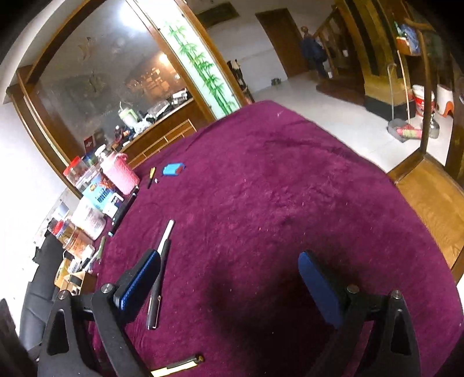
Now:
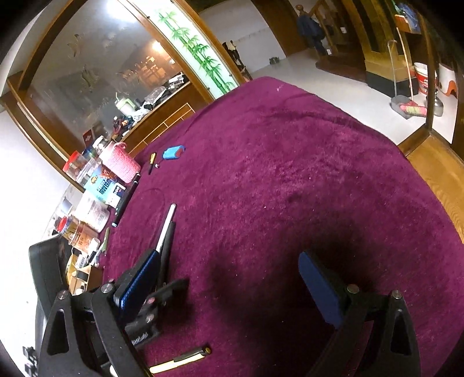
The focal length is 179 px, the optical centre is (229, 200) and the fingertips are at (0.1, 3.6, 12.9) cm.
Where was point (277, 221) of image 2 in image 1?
[270, 243]
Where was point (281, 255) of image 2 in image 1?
[273, 273]
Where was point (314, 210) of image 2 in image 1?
[305, 234]
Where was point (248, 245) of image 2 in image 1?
[243, 263]
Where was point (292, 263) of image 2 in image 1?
[283, 280]
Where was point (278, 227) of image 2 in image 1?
[271, 247]
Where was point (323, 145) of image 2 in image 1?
[317, 173]
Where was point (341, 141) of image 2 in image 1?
[333, 170]
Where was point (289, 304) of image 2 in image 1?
[280, 317]
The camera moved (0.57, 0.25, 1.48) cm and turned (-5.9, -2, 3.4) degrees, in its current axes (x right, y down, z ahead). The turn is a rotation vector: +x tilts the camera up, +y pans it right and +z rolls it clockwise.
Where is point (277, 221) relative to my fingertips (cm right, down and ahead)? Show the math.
Match in image 1: (270, 243)
Lens distortion: small
Without the rotation = (270, 243) rotated by (5.9, 2, -3.4) degrees = (278, 222)
Parallax in x = 278 − 277 = 1 px, too small to triangulate
Depth ≈ 16.7 cm
Right of the camera ≈ 4.7 cm
Down from the camera ≈ 2.1 cm
Offset = (right, down, depth) − fingertips = (4.7, 2.1, 16.7) − (0.1, 3.6, 12.9) = (4.6, -1.5, 3.8) cm
Between the fingers? no
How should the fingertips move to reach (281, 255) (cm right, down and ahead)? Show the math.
Match in image 1: (273, 273)
Lens distortion: small
Without the rotation = (273, 273) rotated by (5.9, 2, -3.4) degrees = (282, 250)
Parallax in y = 250 − 255 = -5 px, too small to triangulate
Depth ≈ 14.5 cm
Right of the camera ≈ 4.5 cm
Down from the camera ≈ 4.8 cm
Offset = (right, down, depth) − fingertips = (4.5, 4.8, 14.5) − (0.1, 3.6, 12.9) = (4.4, 1.2, 1.6) cm
Between the fingers? maybe
